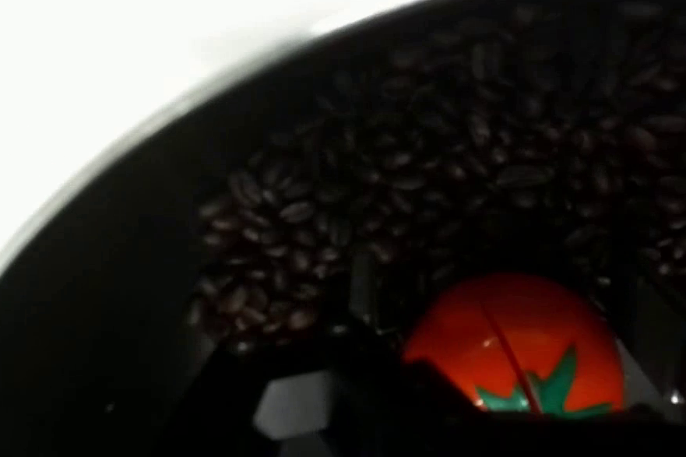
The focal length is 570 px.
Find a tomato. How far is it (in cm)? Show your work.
Location: (510, 334)
Opposite edges: (412, 333), (618, 352)
Apparent size = sqrt((618 - 412)^2 + (352 - 333)^2) = 207 px
Actual size ≈ 5.4 cm
Distance from the camera = focal length * actual size / apparent size = 570 * 5.4 / 207 = 14.9 cm
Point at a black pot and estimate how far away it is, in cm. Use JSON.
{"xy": [61, 373], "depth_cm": 13.6}
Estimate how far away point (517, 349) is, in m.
0.142
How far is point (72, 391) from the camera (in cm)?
14.4
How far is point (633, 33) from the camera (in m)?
0.126
